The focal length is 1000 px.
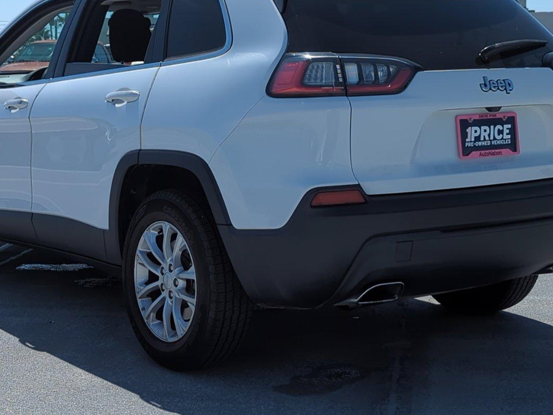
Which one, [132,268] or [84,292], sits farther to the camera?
[84,292]

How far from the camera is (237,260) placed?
158 inches

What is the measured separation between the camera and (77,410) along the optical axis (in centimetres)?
393

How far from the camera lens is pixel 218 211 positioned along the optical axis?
405cm

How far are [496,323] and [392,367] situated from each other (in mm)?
998

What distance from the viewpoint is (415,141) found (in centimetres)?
395

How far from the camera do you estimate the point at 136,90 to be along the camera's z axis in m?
4.55

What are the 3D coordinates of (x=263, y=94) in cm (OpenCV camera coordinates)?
(-5, -44, 390)

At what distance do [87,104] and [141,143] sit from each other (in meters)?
0.57

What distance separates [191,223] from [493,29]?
153 cm

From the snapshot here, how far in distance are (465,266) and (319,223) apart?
2.16ft

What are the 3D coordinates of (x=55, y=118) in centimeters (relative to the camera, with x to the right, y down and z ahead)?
(-112, -45, 507)

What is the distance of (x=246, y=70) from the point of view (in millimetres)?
4000

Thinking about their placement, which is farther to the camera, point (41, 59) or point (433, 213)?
point (41, 59)

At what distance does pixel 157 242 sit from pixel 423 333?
57.1 inches

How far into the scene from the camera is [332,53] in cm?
388

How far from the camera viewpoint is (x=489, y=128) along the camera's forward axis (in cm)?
412

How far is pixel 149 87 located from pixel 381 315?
72.4 inches

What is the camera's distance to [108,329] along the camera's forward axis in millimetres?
5135

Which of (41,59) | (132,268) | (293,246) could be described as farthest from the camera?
(41,59)

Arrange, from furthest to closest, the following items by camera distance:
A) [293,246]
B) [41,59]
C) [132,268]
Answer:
[41,59], [132,268], [293,246]

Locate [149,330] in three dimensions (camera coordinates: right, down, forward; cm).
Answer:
(-57, 55, 454)

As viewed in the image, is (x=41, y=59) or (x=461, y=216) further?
(x=41, y=59)
